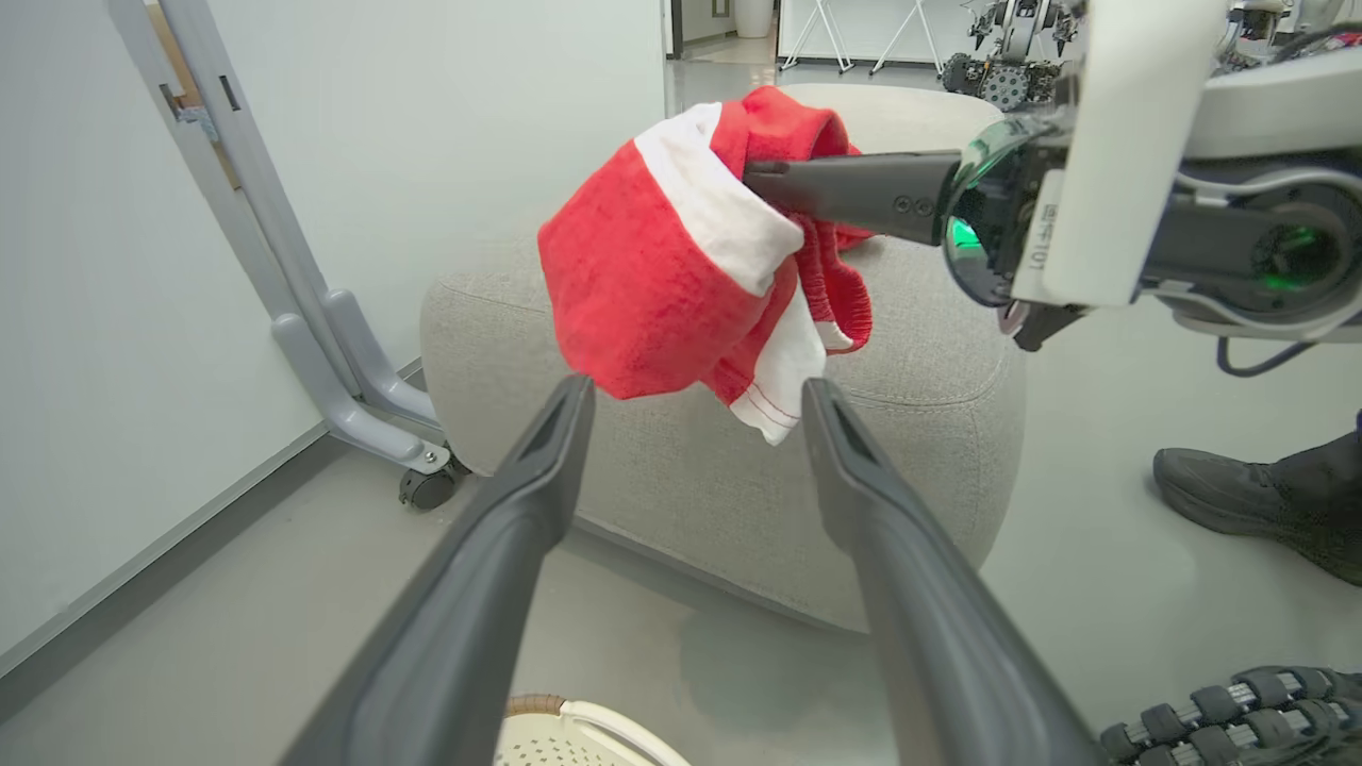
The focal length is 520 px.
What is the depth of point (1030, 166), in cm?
13.4
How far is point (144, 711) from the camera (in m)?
0.470
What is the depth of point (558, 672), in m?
0.509
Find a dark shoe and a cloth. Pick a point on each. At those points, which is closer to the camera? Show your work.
Dark shoe: pixel (1208, 487), depth ≈ 62.9 cm
Cloth: pixel (707, 294), depth ≈ 16.2 cm
Compare the depths: 16.2 < 62.9
Answer: cloth
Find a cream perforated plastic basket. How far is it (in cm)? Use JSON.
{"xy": [560, 732], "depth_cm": 35.7}
